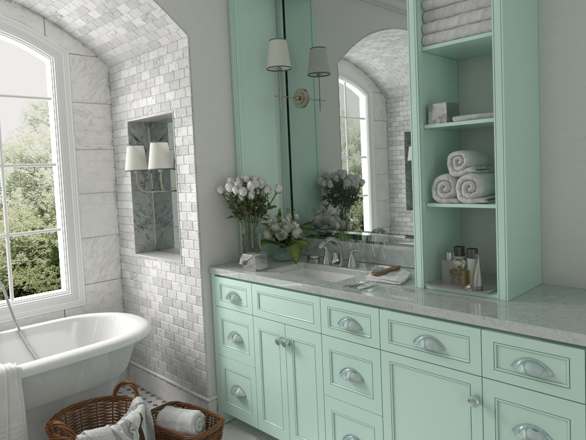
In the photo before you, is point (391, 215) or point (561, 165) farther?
point (391, 215)

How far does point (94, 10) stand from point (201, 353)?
2569 millimetres

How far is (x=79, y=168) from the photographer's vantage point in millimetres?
4157

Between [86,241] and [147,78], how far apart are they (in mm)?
1443

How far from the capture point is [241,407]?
11.4 feet

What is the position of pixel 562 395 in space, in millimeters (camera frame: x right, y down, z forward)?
(1049, 767, 1976)

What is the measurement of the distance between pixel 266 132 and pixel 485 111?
1660mm

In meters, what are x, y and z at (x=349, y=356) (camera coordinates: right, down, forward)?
(0.30, 0.85, 2.74)

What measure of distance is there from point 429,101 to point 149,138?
8.18 ft

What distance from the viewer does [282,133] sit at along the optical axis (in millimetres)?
3987

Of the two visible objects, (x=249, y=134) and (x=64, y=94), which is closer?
(x=249, y=134)

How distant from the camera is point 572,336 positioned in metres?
1.93

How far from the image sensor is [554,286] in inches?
103

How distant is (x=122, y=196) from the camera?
4303 millimetres

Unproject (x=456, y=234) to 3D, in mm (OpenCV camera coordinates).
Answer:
(952, 206, 2955)

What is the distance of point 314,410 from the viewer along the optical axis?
2.97 meters

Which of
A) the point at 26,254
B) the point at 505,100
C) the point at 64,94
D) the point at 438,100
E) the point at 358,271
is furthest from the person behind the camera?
the point at 26,254

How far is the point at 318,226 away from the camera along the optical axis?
12.5 ft

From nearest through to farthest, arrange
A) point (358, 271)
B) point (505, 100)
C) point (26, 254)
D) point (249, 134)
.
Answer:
point (505, 100) < point (358, 271) < point (249, 134) < point (26, 254)

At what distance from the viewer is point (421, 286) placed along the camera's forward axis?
2715 mm

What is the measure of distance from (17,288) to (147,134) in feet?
19.1

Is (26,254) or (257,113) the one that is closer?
(257,113)

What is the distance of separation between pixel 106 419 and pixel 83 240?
5.25 ft
